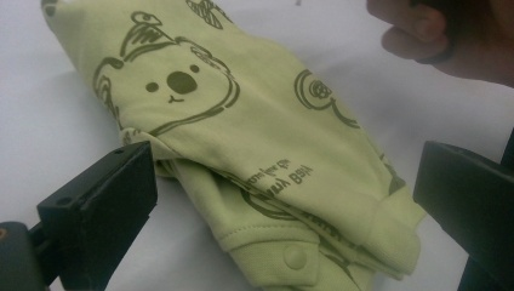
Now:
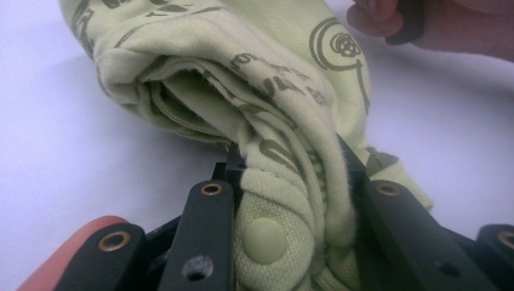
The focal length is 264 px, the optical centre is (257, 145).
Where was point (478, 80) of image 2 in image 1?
[447, 128]
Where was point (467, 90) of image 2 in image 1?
[439, 135]
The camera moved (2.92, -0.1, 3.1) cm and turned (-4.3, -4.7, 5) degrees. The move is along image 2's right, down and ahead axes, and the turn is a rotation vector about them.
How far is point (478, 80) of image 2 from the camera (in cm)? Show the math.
In image 1: (447, 128)
Lens distortion: small
With the camera's turn undone = (447, 128) rotated by (4.3, 4.7, -5) degrees = (481, 87)
Parallax in y = 87 - 80 = 7 px, too small to triangulate
Estimated depth: about 19.2 cm
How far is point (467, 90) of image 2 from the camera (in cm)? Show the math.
In image 1: (439, 135)
Lens distortion: small
With the camera's turn undone = (439, 135) rotated by (4.3, 4.7, -5) degrees = (472, 96)
Parallax in y = 96 - 90 = 6 px, too small to triangulate
Estimated depth: about 18.4 cm
